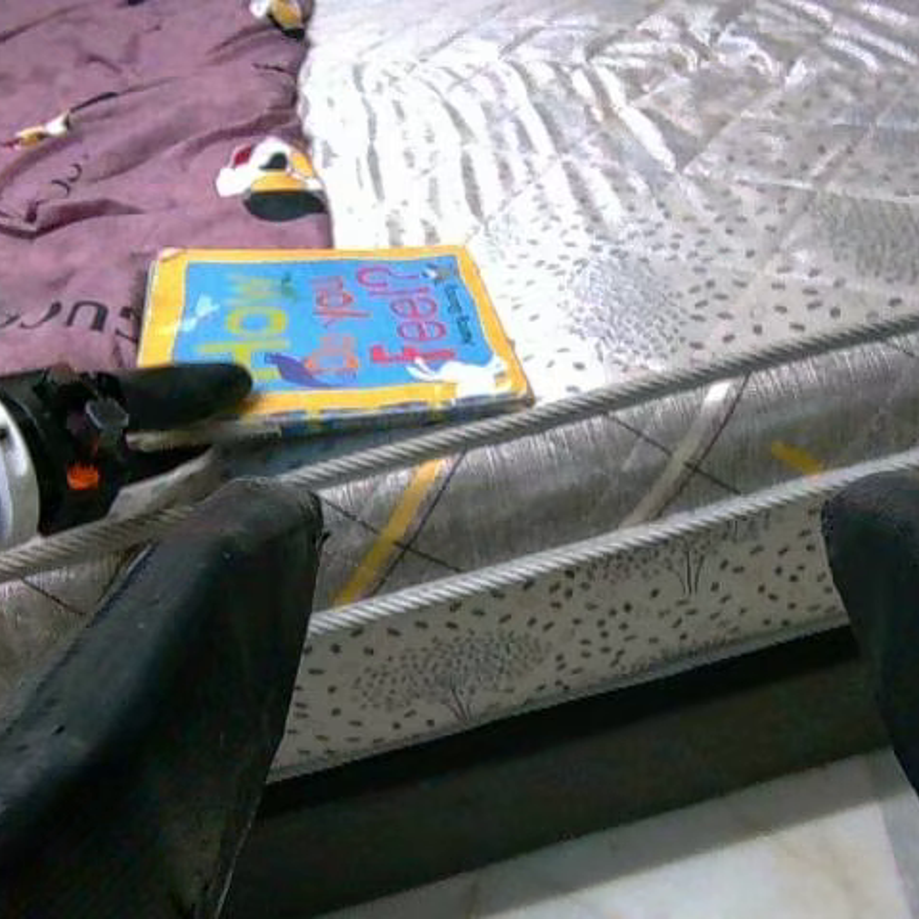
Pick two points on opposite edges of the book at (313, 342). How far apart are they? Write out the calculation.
Physical size ~ 19.0 cm
Endpoints: (140, 344), (508, 341)
Size in the image = sqrt((508 - 140)**2 + (344 - 341)**2) = 368 px
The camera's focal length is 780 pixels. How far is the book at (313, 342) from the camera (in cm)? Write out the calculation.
Depth = focal length * physical size / size in the image = 780 * 19.0 / 368 = 40.3 cm
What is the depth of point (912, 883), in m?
0.575
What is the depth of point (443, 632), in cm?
40.6
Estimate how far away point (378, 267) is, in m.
0.477
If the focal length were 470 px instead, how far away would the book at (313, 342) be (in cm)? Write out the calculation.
Depth = focal length * physical size / size in the image = 470 * 19.0 / 368 = 24.3 cm
